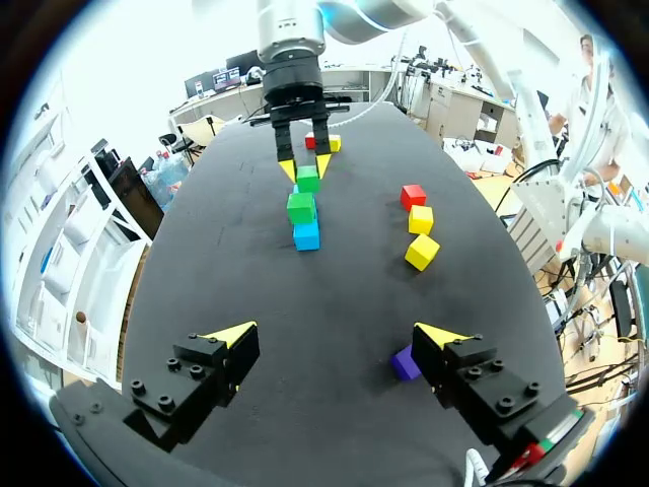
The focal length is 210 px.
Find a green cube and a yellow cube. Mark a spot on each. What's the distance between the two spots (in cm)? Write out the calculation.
Green cube: pixel (300, 205), depth ≈ 25.8 cm
Yellow cube: pixel (422, 251), depth ≈ 24.6 cm
Difference in the image plane ≈ 15.9 cm
Depth difference = 25.8 - 24.6 = 1.2 cm
Total distance = √(difference in the image plane² + depth difference²) = √(15.9² + 1.2²) = 15.9 cm
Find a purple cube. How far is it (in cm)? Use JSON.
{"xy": [407, 369], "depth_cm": 16.8}
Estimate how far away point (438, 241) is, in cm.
28.9
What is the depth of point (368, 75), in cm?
207.6
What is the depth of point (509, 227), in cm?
53.6
